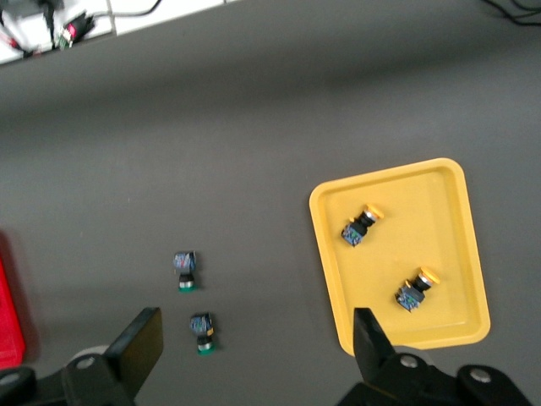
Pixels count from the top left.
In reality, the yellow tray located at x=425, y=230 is 26.7 centimetres wide.
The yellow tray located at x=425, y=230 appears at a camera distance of 59.3 centimetres.
